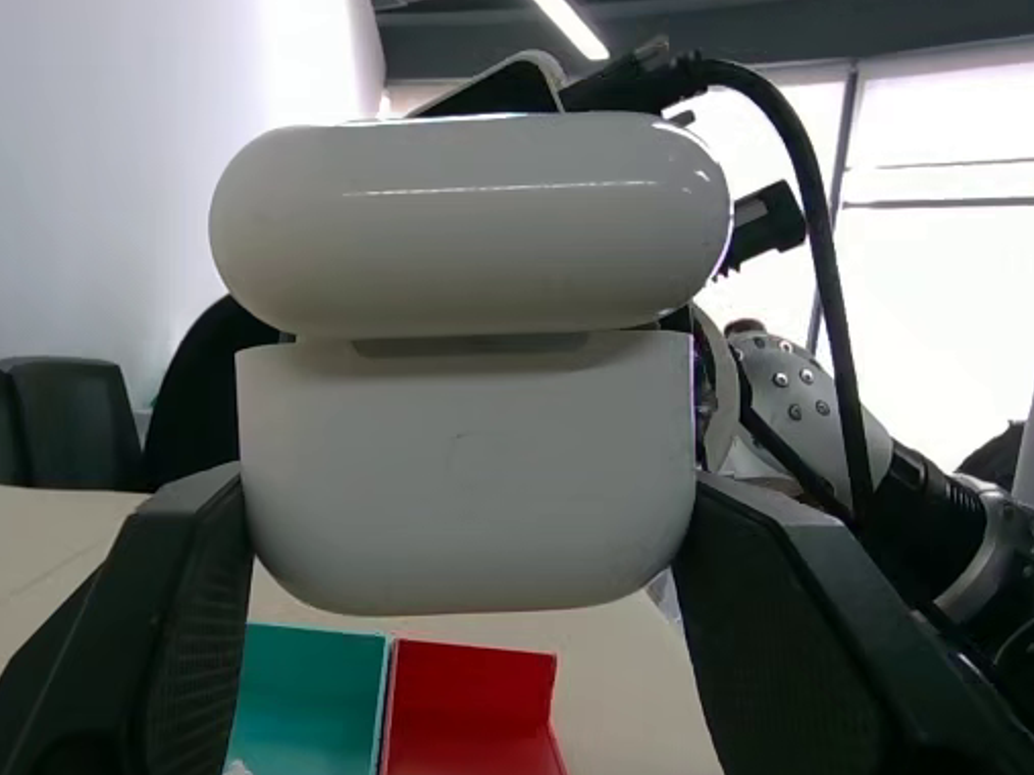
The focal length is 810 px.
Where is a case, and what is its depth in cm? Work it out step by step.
Location: (466, 366)
Edges: (244, 482), (694, 467)
Span in the image = √((694 − 244)² + (482 − 467)²) = 450 px
Actual span ≈ 4.9 cm
Distance = focal length × actual span ÷ span in the image = 810 × 4.9 ÷ 450 = 8.8 cm
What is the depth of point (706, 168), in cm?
7.6
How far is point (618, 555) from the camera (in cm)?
8.5
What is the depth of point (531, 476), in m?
0.09
